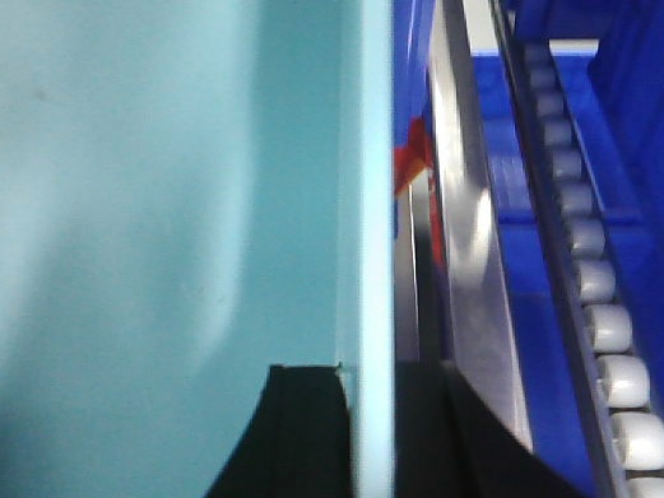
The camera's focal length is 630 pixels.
3D dist the surface at (64,158) to the surface at (110,395) = 85 millimetres
the surface at (110,395) depth value = 210 millimetres
camera range to the surface at (463,203) = 433 millimetres
the surface at (441,251) → the surface at (143,88) length = 250 millimetres
camera distance the surface at (441,251) minus the surface at (275,69) = 203 millimetres
the surface at (463,203)–the surface at (275,69) distance = 241 millimetres
the surface at (64,158) depth from viewpoint = 228 millimetres
the surface at (143,88) depth = 225 millimetres
